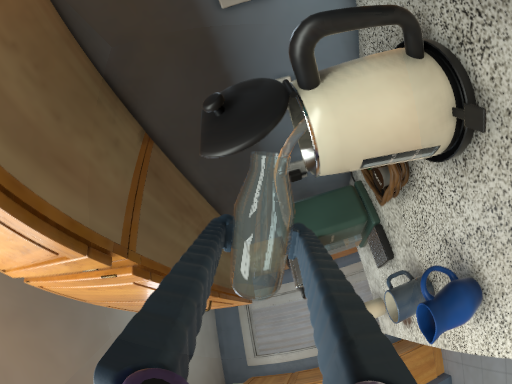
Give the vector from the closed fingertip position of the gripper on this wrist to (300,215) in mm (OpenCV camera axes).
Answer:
(127, 9, 337)

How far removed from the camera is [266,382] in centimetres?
172.6

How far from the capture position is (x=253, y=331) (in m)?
2.435

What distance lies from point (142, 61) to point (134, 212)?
0.946ft

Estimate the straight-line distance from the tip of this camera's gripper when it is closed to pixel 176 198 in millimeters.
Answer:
313

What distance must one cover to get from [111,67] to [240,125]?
1.139 ft

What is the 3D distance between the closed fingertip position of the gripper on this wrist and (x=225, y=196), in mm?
443

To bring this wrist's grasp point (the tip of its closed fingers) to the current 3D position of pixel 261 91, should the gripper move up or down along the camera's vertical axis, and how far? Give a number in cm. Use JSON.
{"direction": "up", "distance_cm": 16.3}

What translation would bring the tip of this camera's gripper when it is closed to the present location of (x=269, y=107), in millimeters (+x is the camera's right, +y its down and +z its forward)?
(5, -138, -114)

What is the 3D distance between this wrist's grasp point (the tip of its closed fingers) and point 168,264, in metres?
0.233

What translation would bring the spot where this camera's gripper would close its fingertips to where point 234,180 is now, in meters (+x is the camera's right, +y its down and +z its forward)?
(-0.074, -0.098, 0.364)

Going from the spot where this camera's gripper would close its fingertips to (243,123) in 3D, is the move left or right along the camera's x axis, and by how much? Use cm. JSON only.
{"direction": "left", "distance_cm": 1.9}

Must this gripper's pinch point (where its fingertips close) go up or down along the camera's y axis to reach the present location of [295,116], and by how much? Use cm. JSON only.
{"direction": "up", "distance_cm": 17.1}

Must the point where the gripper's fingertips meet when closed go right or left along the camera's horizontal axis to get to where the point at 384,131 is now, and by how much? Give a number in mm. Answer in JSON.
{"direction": "right", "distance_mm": 119}

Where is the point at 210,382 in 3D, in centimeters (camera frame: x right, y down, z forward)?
(-54.7, 229.0, 180.4)

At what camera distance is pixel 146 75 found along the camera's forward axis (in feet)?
1.115

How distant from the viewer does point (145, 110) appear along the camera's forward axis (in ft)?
1.326

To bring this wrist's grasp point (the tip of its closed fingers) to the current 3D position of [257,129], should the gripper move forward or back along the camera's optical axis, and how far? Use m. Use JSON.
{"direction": "back", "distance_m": 0.120}

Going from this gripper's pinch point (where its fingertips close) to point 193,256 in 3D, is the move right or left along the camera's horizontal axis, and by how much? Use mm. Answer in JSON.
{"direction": "left", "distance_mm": 51}

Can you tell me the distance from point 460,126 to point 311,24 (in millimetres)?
206
